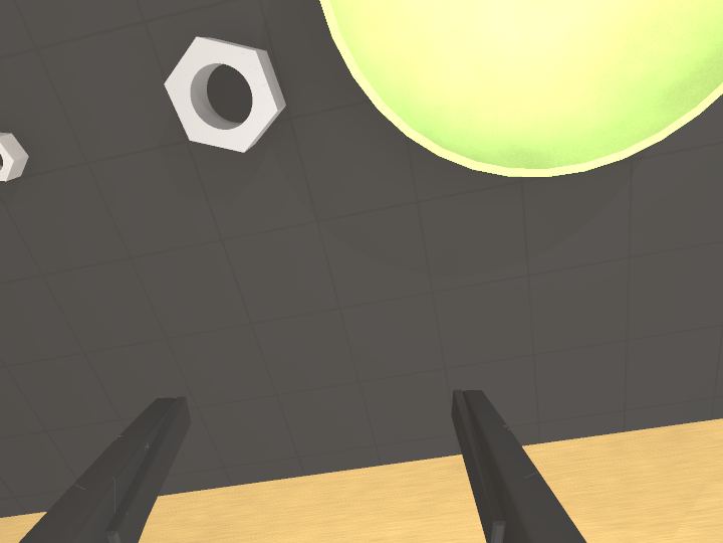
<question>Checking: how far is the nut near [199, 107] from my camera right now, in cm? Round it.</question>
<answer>19 centimetres or so.</answer>
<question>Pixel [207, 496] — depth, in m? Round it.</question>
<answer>About 0.64 metres from the camera.</answer>
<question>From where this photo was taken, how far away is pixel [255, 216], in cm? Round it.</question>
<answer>23 centimetres.</answer>
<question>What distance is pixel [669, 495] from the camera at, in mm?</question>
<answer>Close to 507 millimetres.</answer>
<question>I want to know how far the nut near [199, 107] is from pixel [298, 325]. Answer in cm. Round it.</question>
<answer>12 centimetres</answer>
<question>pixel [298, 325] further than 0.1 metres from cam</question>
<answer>Yes</answer>
